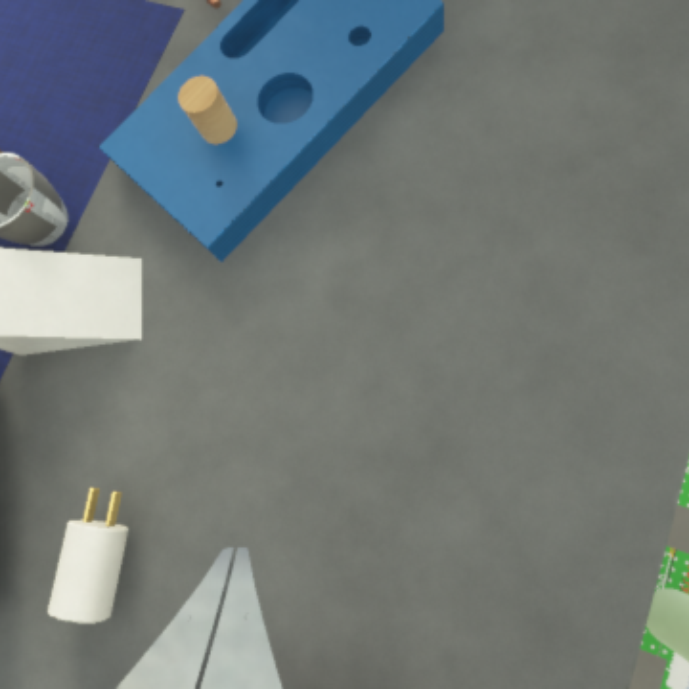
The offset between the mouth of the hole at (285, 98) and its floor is 13 mm.
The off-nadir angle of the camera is 17 degrees.
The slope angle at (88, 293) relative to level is 33 degrees.
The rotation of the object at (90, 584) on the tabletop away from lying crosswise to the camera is 82 degrees.
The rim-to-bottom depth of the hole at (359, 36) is 10 mm.
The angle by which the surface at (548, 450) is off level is 0 degrees.
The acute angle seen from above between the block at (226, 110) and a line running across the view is 46 degrees.
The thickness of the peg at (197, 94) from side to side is 21 mm.
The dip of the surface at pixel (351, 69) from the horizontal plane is 0 degrees.
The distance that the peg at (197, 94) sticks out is 29 mm.
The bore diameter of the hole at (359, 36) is 13 mm.
